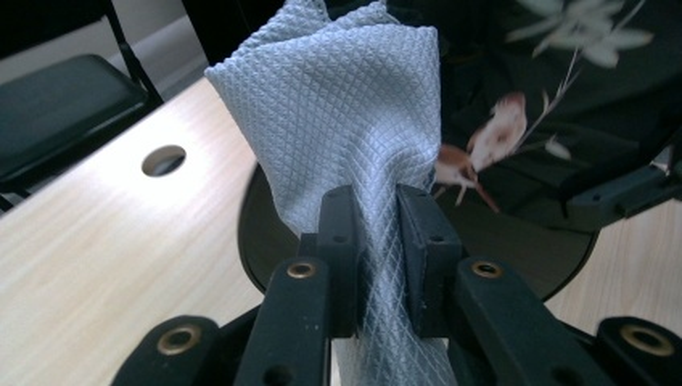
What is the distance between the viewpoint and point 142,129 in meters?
0.43

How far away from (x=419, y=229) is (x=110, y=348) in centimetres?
29.3

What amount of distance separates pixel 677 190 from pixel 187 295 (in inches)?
12.60

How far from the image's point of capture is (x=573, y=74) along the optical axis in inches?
4.91

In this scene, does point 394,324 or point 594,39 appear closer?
point 394,324

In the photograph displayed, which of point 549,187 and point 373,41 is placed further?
point 549,187

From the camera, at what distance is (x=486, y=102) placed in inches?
5.20

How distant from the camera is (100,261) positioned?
12.40 inches

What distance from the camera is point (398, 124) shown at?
10.1 centimetres

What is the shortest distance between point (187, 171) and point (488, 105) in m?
0.33

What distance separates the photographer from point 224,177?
14.47 inches

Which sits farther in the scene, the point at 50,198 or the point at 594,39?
the point at 50,198

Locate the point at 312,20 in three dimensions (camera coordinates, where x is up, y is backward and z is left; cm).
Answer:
(4.6, -9.3, 0.7)

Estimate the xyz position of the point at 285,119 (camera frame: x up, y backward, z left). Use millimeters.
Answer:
(20, -95, 15)

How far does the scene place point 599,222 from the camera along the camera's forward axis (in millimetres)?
166

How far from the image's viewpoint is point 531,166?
0.15 meters

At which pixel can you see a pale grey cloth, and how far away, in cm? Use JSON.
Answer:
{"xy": [346, 121], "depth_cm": 9.8}

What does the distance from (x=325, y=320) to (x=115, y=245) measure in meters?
0.34
